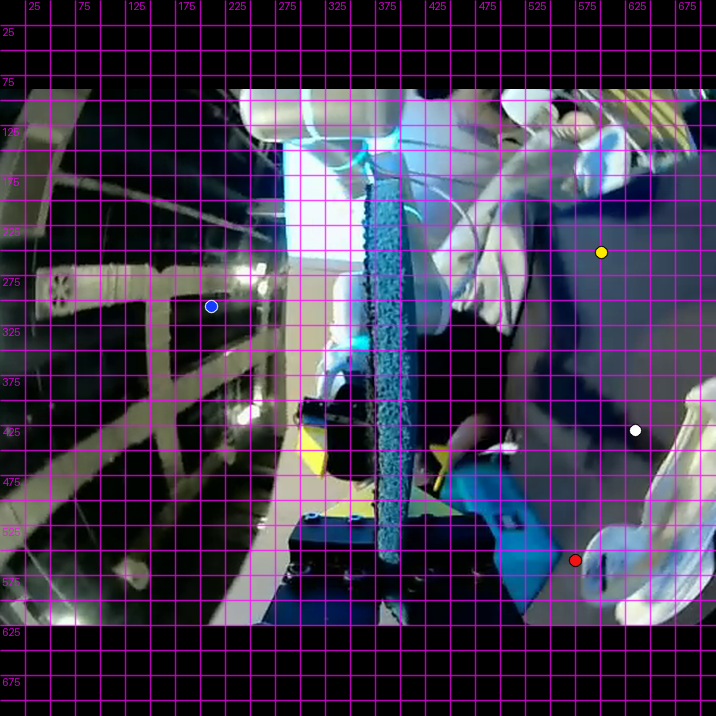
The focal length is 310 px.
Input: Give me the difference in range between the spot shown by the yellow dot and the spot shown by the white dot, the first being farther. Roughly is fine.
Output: 11 centimeters
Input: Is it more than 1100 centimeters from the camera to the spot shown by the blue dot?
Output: no
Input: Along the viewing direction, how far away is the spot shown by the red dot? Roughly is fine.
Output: 33 centimeters
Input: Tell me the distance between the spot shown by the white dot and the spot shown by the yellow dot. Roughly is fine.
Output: 31 centimeters
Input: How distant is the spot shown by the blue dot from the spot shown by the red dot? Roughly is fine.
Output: 564 centimeters
